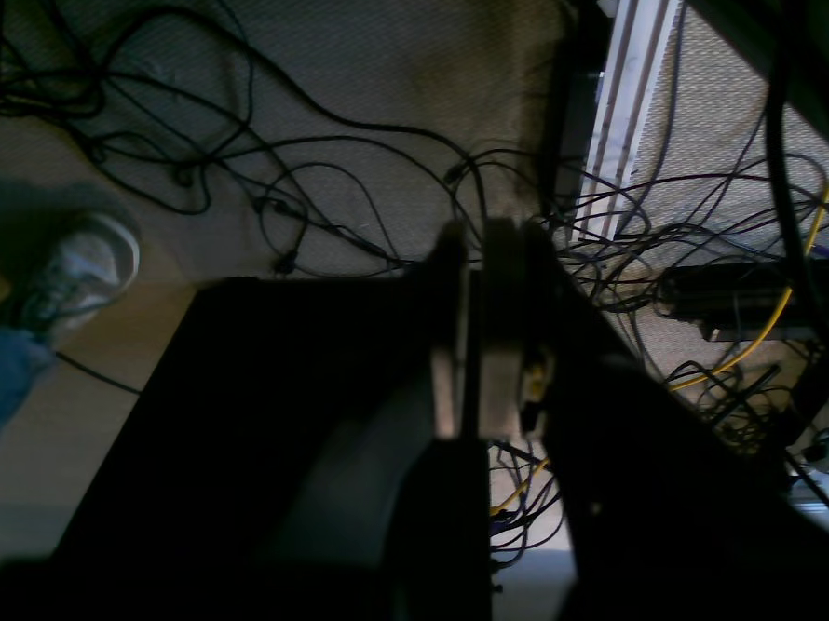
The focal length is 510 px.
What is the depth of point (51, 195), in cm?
76.0
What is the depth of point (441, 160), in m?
0.70
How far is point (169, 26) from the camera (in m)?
0.60
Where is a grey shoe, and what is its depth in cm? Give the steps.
Pixel: (82, 279)
Edges: (30, 332), (124, 226)
Size in pixels = √((124 - 30)² + (332 - 226)²) = 142 px
Physical size ≈ 20.4 cm
Depth = focal length · physical size / size in pixels = 510 · 20.4 / 142 = 73.3 cm
